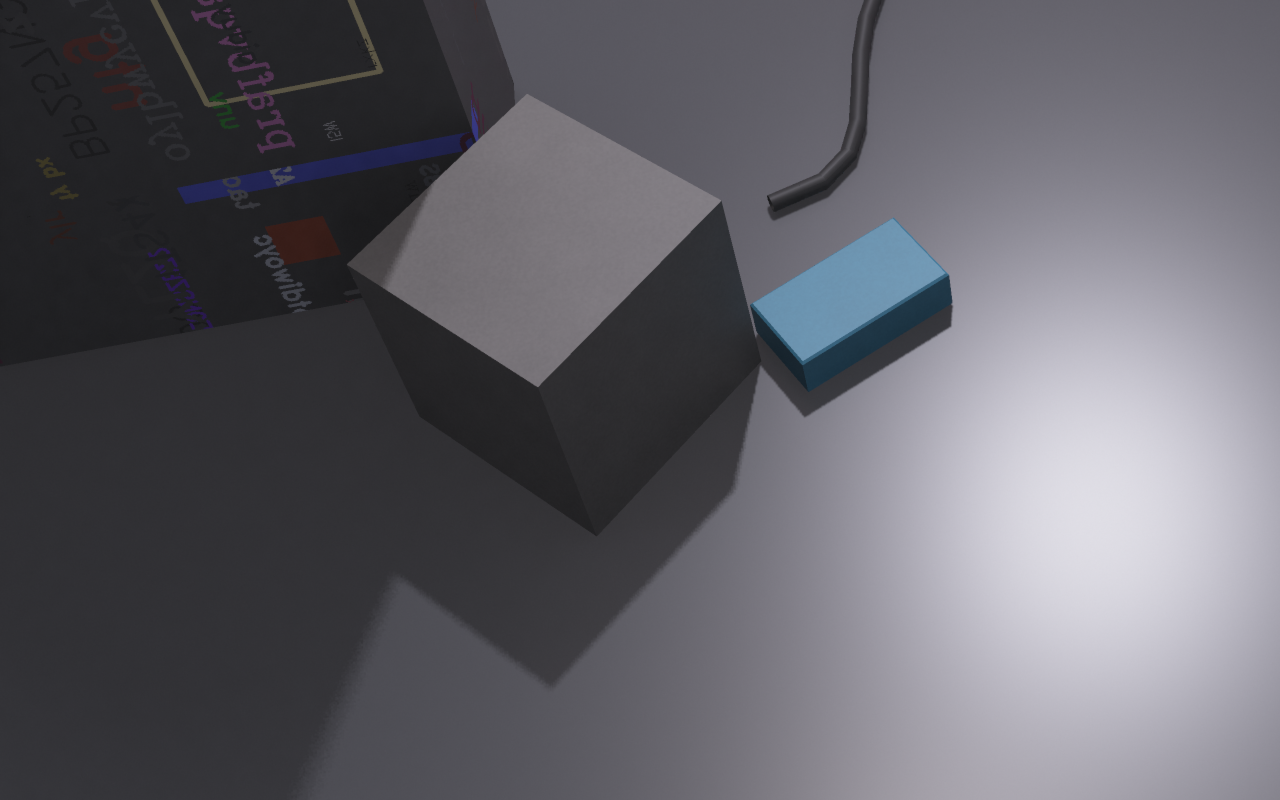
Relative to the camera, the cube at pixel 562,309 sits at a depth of 39.2 centimetres.
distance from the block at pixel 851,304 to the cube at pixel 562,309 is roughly 6.8 centimetres
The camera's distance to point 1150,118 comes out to 45.7 centimetres.
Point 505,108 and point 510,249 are 8.4 centimetres apart.
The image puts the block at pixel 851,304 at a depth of 43.1 centimetres.
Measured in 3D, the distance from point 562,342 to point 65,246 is 12.1 centimetres.
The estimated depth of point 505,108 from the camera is 47.8 centimetres.
